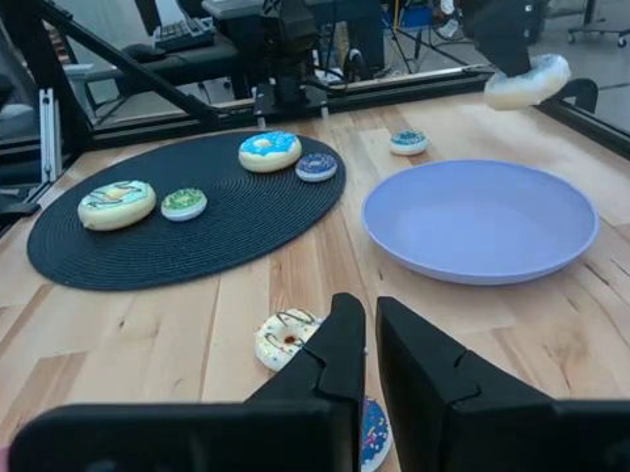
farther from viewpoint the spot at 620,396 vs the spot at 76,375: the spot at 76,375
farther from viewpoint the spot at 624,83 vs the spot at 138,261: the spot at 624,83
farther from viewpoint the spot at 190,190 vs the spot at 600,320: the spot at 190,190
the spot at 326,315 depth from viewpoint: 0.321 m
